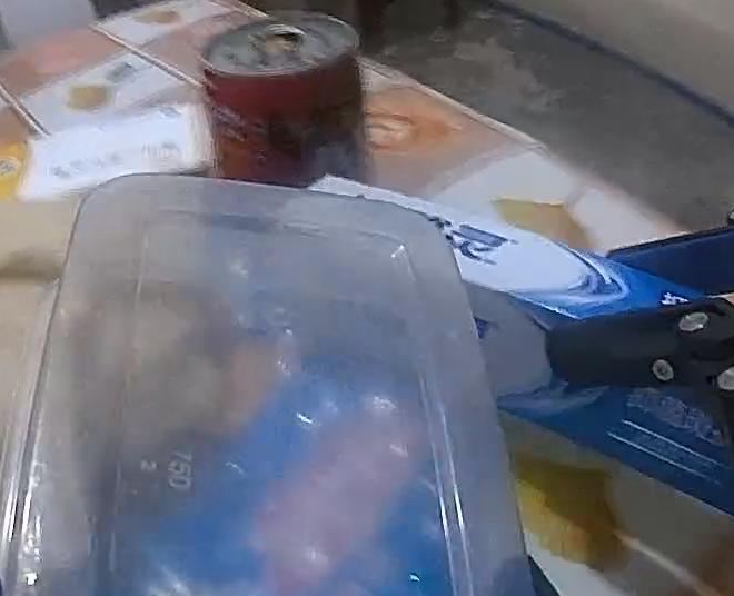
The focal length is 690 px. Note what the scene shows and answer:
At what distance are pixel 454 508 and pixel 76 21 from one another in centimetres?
183.7

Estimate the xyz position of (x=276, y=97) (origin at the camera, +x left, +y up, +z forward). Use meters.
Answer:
(0.030, 0.071, 0.233)

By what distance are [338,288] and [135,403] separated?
4.5 centimetres

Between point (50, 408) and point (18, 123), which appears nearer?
point (50, 408)

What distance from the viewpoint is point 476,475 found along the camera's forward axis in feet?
0.383

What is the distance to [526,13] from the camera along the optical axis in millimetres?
1676

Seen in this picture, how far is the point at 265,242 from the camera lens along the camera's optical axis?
0.448 feet

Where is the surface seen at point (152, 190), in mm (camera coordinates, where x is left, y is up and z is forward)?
(43, 23, 136)

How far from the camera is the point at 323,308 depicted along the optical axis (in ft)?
0.432

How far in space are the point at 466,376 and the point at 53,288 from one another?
123mm

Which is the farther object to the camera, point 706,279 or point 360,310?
point 706,279

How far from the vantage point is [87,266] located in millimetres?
123

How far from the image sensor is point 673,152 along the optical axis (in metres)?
1.245

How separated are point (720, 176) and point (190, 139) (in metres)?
1.186

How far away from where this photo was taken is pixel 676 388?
0.164 metres

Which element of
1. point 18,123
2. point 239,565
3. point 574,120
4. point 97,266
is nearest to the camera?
point 239,565

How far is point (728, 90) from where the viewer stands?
131.3cm
